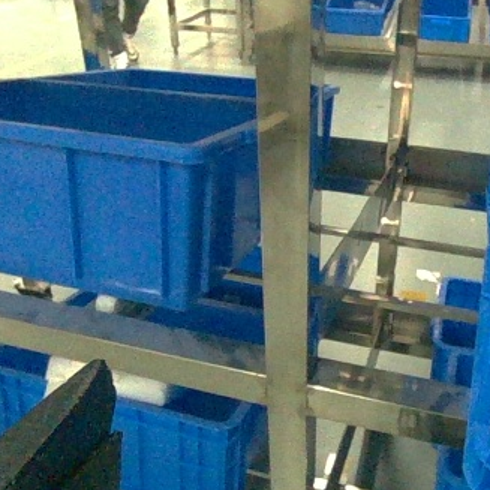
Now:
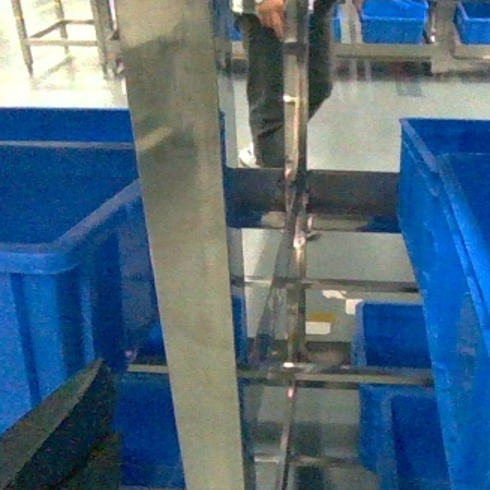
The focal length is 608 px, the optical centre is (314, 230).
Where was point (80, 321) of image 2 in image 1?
[202, 208]
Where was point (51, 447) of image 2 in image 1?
on the gripper
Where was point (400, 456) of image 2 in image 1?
hidden
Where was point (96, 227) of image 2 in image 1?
[222, 138]
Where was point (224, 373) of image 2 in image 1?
[299, 230]
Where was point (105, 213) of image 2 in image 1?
[230, 131]
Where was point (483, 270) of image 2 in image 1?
out of view
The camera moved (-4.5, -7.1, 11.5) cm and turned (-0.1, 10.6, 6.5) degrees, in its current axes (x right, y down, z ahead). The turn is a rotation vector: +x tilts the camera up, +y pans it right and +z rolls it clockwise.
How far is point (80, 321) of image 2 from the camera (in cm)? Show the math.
Match in image 1: (202, 208)
Lens distortion: small
With the camera's turn undone = (202, 208) rotated by (0.1, -10.6, -6.5) degrees = (78, 226)
Disparity in y = 226 - 321 = -95 px
Pixels from centre = 226 - 230 = -4 px
Depth = (focal length * move down - pixels from centre * move ahead) / disparity = (608 * (-7.1) - (-4) * 11.5) / (-95) = (-4316.8 - (-46)) / (-95) = -4270.8 / (-95) = 45.0 cm
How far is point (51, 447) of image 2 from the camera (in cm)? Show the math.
Match in image 1: it moves with the camera, so can't triangulate
Estimated depth ~ 7.8 cm
